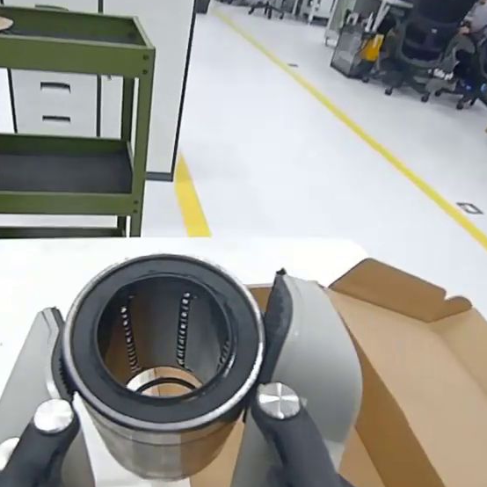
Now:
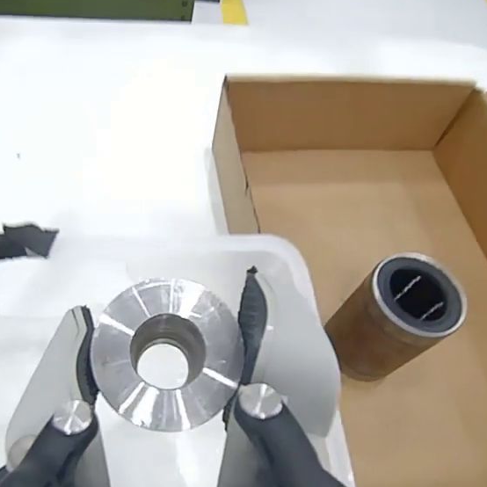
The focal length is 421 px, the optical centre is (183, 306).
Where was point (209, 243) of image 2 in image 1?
hidden
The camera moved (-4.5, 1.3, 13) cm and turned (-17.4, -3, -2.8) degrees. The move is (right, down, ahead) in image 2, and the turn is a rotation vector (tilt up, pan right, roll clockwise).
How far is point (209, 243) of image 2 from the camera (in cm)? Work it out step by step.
In image 1: hidden, so can't triangulate
Depth by eye ≈ 19.3 cm
